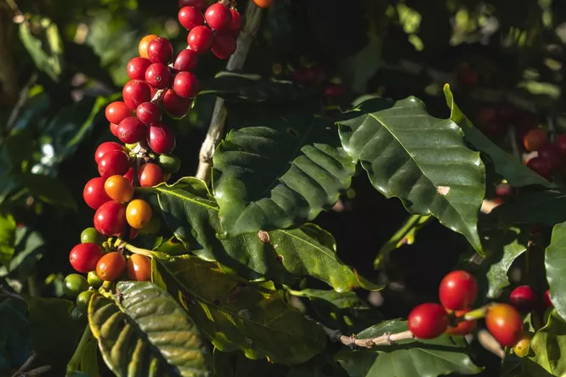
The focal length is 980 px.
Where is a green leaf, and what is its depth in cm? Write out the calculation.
Pixel: (251, 247)
Opposite edges: (149, 189), (372, 286)
Span in pixels = √((372 - 149)² + (286 - 189)²) = 243 px
True span ≈ 9.9 cm
Depth = focal length × true span / span in pixels = 980 × 9.9 / 243 = 39.9 cm
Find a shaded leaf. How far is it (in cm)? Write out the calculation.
Pixel: (240, 312)
Opposite edges: (154, 263), (317, 353)
Span in pixels = √((317 - 154)² + (353 - 263)²) = 186 px
True span ≈ 7.7 cm
Depth = focal length × true span / span in pixels = 980 × 7.7 / 186 = 40.6 cm
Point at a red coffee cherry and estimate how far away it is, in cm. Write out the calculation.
Pixel: (504, 323)
Opposite edges: (493, 305), (515, 342)
Span in pixels = √((515 - 493)² + (342 - 305)²) = 43 px
True span ≈ 1.6 cm
Depth = focal length × true span / span in pixels = 980 × 1.6 / 43 = 36.5 cm
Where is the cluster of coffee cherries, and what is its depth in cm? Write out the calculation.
Pixel: (467, 318)
Opposite edges: (413, 308), (551, 305)
Span in pixels = √((551 - 413)² + (308 - 305)²) = 138 px
True span ≈ 5.2 cm
Depth = focal length × true span / span in pixels = 980 × 5.2 / 138 = 36.9 cm
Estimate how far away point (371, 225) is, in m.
0.565
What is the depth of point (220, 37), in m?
0.429
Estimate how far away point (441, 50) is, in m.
0.613
